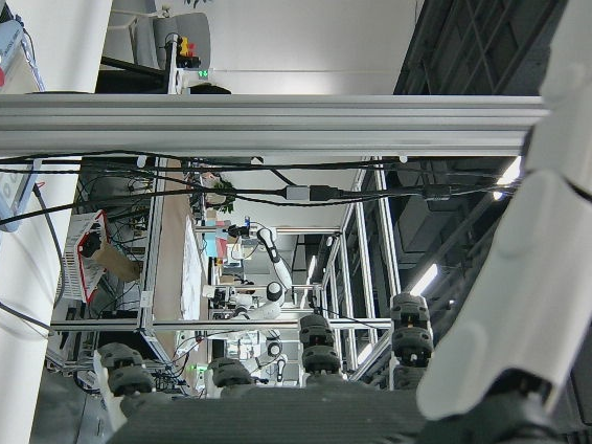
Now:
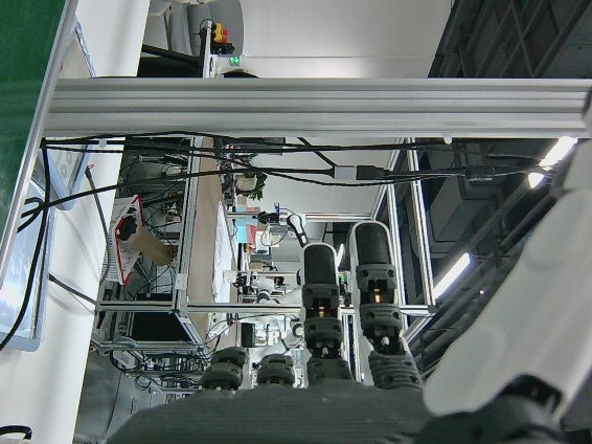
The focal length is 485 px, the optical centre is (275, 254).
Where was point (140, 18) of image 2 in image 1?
[99, 31]
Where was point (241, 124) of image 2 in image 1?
[186, 142]
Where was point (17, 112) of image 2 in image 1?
out of view
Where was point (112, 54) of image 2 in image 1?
[67, 68]
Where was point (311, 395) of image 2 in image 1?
on the gripper
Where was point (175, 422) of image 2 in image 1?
on the gripper
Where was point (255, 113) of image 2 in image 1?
[202, 131]
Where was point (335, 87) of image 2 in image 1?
[286, 104]
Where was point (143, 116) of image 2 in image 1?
[81, 134]
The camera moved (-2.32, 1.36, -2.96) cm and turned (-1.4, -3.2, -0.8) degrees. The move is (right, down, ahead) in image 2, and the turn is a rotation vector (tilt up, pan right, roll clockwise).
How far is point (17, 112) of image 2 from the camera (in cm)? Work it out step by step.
In image 1: out of view, so can't triangulate
Depth ~ 31.6 cm
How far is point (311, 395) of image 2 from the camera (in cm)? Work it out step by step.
In image 1: it moves with the camera, so can't triangulate
Depth ~ 9.9 cm
